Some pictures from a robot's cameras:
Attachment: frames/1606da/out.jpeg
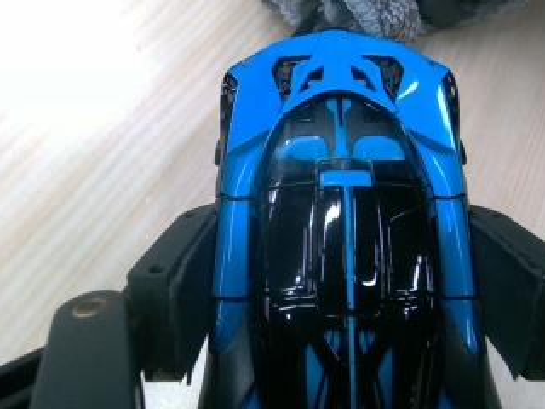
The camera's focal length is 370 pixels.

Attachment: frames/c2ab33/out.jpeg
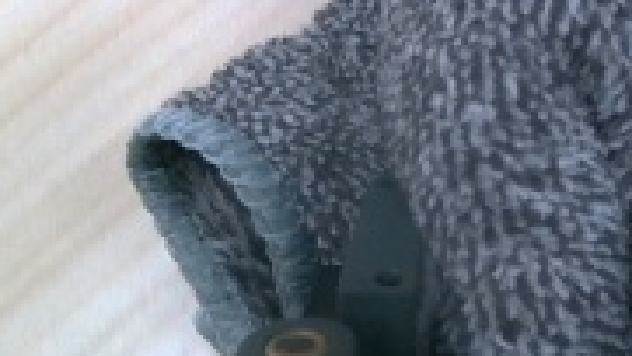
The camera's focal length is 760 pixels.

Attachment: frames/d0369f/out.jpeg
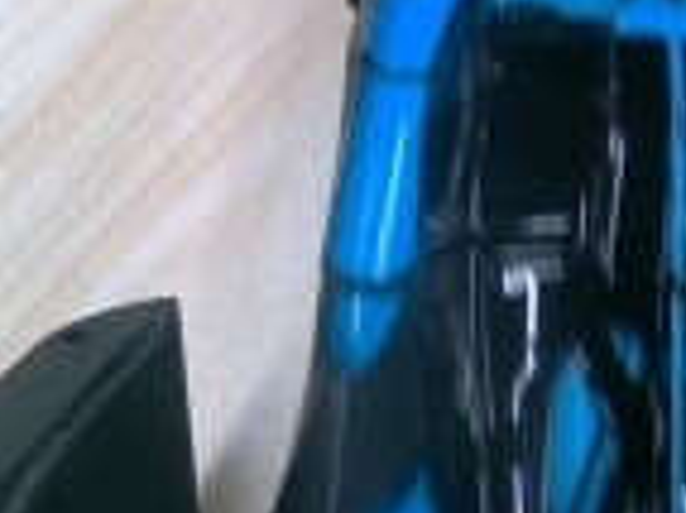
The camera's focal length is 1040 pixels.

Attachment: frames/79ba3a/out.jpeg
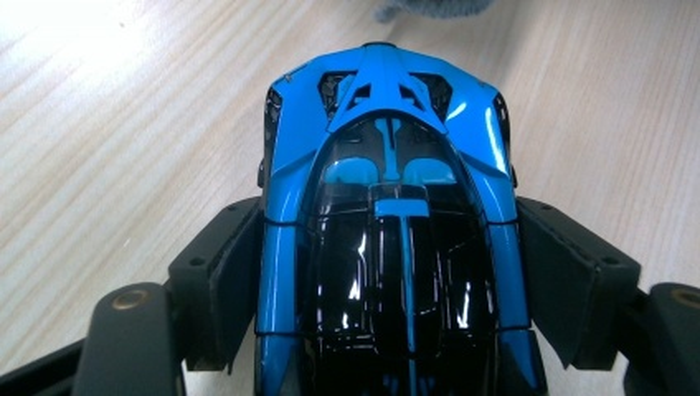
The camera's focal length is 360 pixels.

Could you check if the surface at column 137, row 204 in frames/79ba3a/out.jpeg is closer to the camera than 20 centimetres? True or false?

true

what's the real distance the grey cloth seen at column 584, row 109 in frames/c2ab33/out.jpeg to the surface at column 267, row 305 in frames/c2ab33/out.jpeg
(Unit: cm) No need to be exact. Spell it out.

five centimetres

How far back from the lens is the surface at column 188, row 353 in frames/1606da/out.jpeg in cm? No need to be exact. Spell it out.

seven centimetres

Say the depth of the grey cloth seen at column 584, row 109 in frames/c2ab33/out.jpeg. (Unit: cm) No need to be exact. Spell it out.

eight centimetres

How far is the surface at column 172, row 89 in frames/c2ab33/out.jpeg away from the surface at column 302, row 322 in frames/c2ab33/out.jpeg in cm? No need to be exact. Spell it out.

eight centimetres

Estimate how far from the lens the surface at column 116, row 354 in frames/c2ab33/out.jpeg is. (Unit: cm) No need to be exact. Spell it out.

thirteen centimetres

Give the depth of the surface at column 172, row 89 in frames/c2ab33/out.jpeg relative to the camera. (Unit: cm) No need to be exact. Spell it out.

fourteen centimetres

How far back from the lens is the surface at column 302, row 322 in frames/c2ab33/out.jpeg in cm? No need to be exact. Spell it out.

seven centimetres

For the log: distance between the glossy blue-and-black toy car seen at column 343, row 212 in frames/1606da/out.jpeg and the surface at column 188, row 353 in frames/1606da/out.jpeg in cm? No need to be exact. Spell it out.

four centimetres

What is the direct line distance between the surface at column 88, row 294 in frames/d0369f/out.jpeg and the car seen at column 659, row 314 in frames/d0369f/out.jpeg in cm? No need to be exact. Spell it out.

seven centimetres

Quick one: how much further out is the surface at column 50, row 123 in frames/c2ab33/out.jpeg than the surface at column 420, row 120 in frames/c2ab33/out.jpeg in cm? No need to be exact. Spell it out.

six centimetres

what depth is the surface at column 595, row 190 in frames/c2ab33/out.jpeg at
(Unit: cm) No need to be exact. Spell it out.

seven centimetres

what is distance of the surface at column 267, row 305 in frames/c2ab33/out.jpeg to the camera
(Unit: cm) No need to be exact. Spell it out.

ten centimetres

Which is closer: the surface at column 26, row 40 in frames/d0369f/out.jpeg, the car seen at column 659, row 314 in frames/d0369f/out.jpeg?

the car seen at column 659, row 314 in frames/d0369f/out.jpeg

